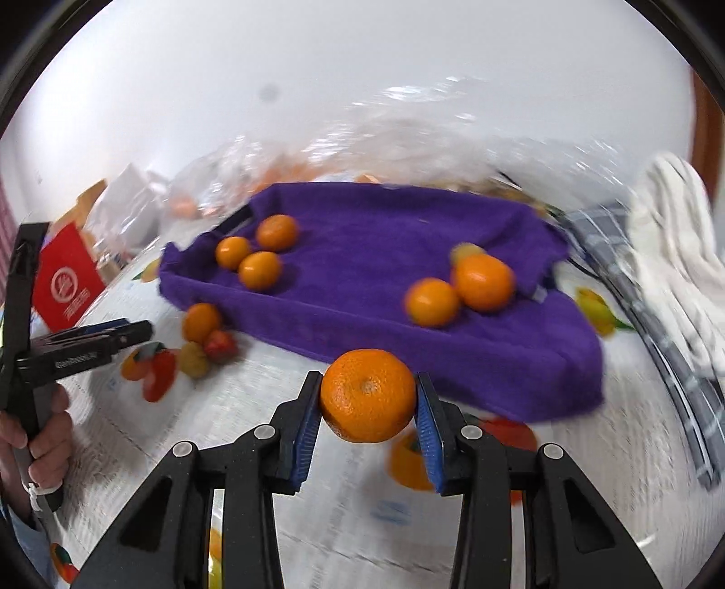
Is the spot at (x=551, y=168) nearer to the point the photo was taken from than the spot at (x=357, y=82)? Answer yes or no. Yes.
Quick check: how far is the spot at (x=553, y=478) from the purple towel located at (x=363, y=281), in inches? It comes to 8 in.
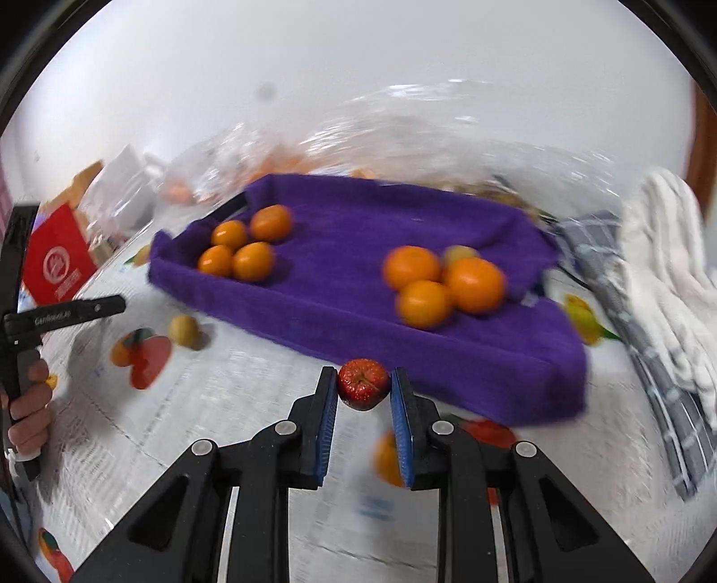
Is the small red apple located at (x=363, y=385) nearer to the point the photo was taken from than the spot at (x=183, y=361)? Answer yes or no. Yes.
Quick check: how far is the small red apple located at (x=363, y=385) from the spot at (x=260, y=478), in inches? It comes to 2 in.
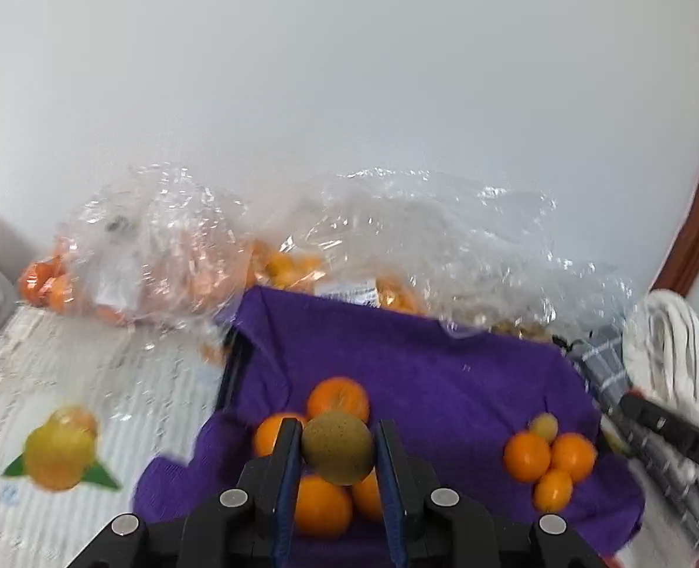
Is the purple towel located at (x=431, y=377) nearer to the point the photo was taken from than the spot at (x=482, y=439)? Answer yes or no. No.
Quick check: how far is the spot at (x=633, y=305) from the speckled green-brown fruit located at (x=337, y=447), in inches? It comes to 19 in.
